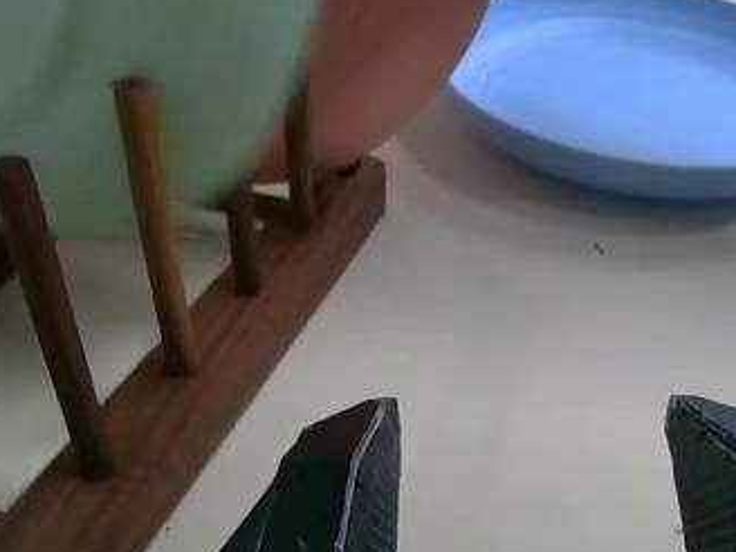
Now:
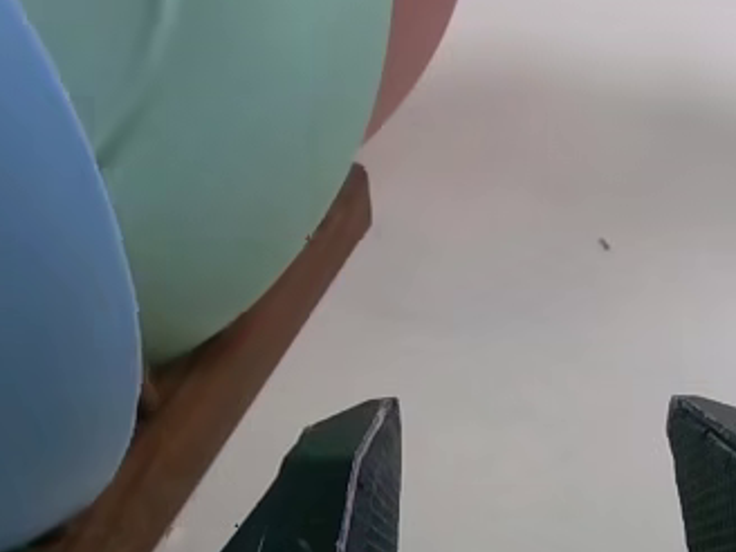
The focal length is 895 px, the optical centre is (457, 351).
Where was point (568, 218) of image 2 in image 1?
[564, 224]
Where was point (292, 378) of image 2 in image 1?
[310, 350]
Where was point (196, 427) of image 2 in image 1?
[228, 386]
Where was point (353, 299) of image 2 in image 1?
[366, 283]
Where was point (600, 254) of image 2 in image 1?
[592, 258]
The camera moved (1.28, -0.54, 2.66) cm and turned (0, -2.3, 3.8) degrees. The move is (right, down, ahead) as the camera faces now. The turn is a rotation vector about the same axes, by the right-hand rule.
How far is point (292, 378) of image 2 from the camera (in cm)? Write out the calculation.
Same point in image 1: (310, 350)
Lens distortion: small
Corrected for the turn = (310, 350) rotated by (0, 2.3, -3.8) degrees = (347, 359)
Shift in x = 347 - 292 = 55 px
Pixels from centre = 347 - 457 = -110 px
Depth = (focal length * move right - pixels from centre * move ahead) / shift = (895 * 1.28 - (-110) * 2.66) / 55 = (1145.6 - (-292.6)) / 55 = 1438.2 / 55 = 26.1 cm
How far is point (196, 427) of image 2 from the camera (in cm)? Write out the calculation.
Same point in image 1: (228, 386)
Lens distortion: small
Corrected for the turn = (228, 386) rotated by (0, 2.3, -3.8) degrees = (269, 399)
Shift in x = 269 - 196 = 73 px
Pixels from centre = 269 - 457 = -188 px
Depth = (focal length * move right - pixels from centre * move ahead) / shift = (895 * 1.28 - (-188) * 2.66) / 73 = (1145.6 - (-500.08)) / 73 = 1645.68 / 73 = 22.5 cm
